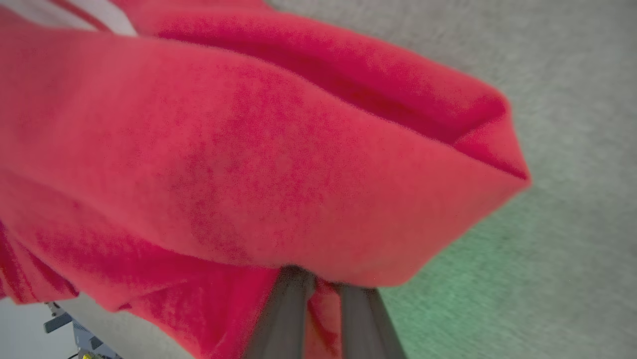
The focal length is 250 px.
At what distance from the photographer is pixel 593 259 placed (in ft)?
0.286

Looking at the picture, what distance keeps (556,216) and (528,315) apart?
0.134ft

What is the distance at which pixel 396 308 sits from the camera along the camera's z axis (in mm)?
102

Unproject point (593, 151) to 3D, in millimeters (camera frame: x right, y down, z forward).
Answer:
(96, -10, 82)

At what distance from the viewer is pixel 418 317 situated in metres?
0.101

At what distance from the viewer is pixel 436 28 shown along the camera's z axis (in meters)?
0.084

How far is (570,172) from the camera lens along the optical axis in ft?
0.277

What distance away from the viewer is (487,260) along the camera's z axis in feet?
0.305

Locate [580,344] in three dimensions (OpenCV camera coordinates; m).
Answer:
(0.106, 0.066, 0.093)

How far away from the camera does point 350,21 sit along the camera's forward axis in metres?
0.088

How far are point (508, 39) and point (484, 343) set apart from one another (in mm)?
116

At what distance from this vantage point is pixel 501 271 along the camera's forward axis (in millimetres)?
93

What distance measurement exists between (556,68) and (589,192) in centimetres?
4.5

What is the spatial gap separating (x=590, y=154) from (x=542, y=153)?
0.65 inches

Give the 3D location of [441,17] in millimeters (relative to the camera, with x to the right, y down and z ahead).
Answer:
(42, -56, 83)

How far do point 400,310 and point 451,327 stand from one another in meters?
0.021

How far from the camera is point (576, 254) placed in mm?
88

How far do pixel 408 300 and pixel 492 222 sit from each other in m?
0.045
